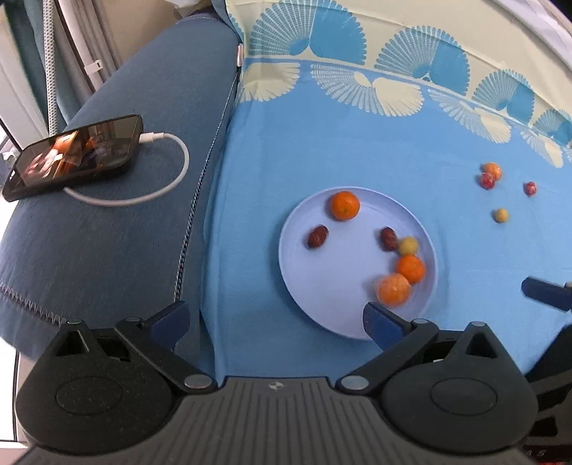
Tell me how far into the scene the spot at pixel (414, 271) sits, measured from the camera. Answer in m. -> roughly 0.29 metres
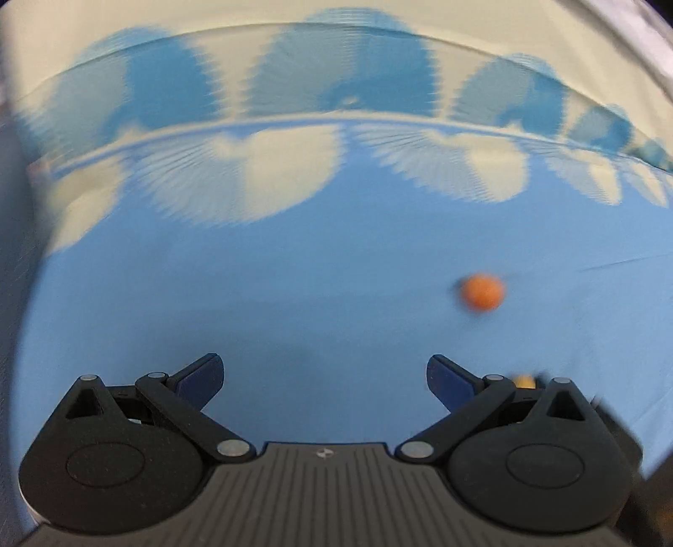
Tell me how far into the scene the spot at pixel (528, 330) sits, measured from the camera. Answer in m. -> roughly 0.27 metres
